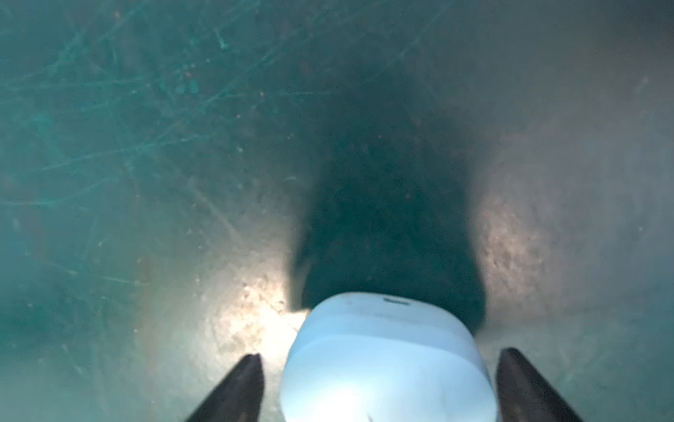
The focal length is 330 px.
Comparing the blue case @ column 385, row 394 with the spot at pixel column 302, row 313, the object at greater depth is the spot at pixel column 302, row 313.
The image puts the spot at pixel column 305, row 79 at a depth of 3.6 inches.
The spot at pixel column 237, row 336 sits 4.8 inches from the camera.
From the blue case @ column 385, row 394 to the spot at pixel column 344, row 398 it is 0.4 inches.
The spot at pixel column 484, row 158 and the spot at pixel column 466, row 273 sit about 1.4 inches from each other.
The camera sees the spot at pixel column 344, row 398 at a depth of 3.5 inches.
